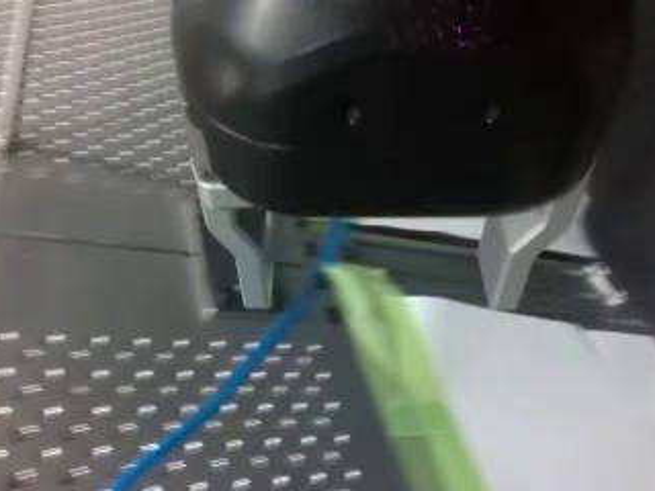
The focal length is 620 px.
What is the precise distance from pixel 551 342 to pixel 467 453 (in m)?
0.163

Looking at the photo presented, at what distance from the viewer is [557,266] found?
23.18 inches

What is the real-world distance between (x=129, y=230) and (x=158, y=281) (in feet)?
0.139

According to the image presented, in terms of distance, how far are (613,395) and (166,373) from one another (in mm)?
336

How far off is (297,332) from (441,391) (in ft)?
0.318

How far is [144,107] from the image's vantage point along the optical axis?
1.557 ft

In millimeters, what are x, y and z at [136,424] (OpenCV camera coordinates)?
(-87, 81, 281)

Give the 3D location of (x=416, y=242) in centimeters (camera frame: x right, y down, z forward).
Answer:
(7.3, -0.2, 51.1)

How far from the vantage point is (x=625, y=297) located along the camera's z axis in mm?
591

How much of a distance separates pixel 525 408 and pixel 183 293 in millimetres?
234

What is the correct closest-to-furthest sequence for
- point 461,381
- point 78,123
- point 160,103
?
point 461,381 → point 78,123 → point 160,103

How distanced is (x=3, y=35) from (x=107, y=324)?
10.86 inches

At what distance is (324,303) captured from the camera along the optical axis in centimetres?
39.5

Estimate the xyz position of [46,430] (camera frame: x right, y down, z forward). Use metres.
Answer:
(-0.119, 0.078, 0.262)

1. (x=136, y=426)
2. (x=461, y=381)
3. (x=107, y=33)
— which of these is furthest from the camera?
(x=107, y=33)

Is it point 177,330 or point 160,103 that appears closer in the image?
point 177,330

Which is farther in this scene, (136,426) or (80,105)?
(80,105)

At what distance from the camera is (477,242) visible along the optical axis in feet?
1.781

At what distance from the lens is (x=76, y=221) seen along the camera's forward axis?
1.176 feet

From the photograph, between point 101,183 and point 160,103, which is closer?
point 101,183

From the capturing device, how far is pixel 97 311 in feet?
1.044

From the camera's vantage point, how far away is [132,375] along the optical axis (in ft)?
0.980

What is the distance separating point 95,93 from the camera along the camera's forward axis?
0.461 metres
